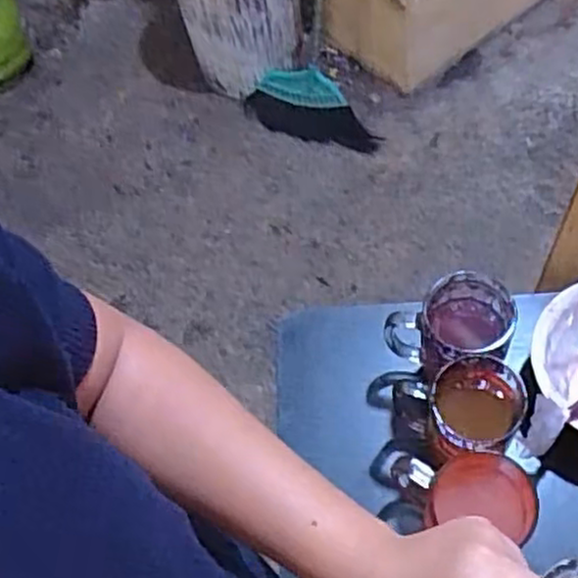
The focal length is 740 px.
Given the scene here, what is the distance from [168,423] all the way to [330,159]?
1325 millimetres

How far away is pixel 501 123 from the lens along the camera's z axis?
5.428 ft

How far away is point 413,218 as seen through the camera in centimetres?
157.3

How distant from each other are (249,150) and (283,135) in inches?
3.29

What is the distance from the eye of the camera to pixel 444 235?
1540 mm

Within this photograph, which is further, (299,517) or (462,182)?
(462,182)

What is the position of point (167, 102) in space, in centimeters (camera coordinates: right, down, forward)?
(-26.7, -41.9, 175.9)

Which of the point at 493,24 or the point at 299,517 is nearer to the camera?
the point at 299,517

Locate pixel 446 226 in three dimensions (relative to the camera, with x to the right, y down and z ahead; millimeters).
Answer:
(333, -130, 1546)

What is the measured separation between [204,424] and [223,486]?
35 mm

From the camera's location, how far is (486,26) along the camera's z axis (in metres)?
1.708

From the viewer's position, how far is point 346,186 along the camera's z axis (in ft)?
5.347

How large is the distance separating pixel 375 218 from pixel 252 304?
317 mm

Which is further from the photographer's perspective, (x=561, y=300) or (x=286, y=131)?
(x=286, y=131)

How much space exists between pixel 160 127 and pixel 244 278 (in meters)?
0.432

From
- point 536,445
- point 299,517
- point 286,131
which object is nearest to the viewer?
point 299,517

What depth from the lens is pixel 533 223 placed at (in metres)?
1.523

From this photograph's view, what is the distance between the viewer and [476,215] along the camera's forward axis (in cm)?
155.1

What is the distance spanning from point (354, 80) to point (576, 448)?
1.316m

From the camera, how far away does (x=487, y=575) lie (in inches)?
13.66

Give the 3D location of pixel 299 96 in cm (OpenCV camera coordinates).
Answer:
(2.8, -42.2, 167.7)

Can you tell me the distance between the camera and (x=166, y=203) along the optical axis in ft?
5.451

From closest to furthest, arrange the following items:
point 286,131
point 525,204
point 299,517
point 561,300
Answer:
point 299,517 → point 561,300 → point 525,204 → point 286,131
